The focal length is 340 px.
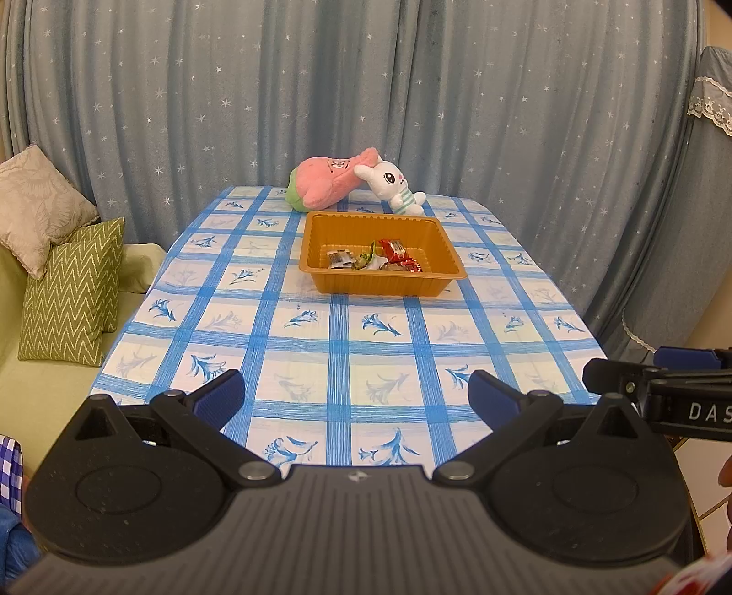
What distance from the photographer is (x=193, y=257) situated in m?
0.622

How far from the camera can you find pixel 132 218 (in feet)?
3.484

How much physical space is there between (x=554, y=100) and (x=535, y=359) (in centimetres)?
88.7

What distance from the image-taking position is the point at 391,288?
562 mm

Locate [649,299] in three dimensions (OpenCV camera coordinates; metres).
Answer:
(1.217, 0.041, 1.027)

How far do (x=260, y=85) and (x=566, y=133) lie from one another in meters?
1.043

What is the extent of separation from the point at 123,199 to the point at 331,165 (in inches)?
32.29

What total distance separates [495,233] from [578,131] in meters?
0.629

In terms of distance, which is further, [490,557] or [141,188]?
[141,188]

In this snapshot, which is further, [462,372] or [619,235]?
[619,235]

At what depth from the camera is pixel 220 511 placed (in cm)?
4.7

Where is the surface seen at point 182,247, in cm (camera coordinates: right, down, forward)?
(-36.5, -8.9, 64.9)

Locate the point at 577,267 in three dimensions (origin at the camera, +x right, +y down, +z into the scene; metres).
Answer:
(0.925, -0.093, 1.212)

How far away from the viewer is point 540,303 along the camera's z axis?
587 mm

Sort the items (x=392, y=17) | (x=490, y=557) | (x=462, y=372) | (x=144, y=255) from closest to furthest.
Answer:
(x=490, y=557) < (x=462, y=372) < (x=392, y=17) < (x=144, y=255)

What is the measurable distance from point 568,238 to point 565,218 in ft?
0.288

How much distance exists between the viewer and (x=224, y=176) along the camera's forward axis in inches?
39.10

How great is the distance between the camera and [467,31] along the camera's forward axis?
2.495 ft

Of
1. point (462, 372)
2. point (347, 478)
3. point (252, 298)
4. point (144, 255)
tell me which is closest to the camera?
point (347, 478)

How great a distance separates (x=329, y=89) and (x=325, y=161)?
0.316m

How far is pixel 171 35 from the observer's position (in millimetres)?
693

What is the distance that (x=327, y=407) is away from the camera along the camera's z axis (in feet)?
1.262

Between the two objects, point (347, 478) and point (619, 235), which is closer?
point (347, 478)
